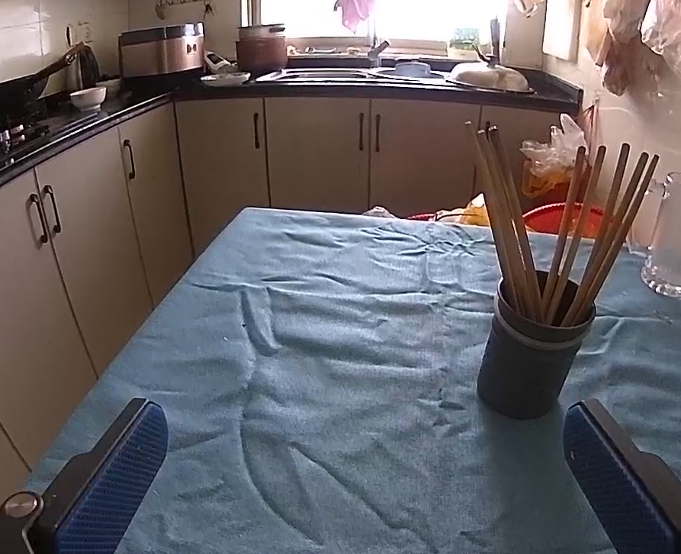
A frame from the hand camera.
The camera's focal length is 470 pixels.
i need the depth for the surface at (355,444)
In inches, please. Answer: ~13.7in
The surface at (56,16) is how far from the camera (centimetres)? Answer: ~144.7cm
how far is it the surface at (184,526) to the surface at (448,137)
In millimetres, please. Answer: ~1471mm
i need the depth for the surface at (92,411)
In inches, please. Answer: ~14.1in
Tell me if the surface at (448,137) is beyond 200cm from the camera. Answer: nope
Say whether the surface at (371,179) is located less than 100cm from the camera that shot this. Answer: nope
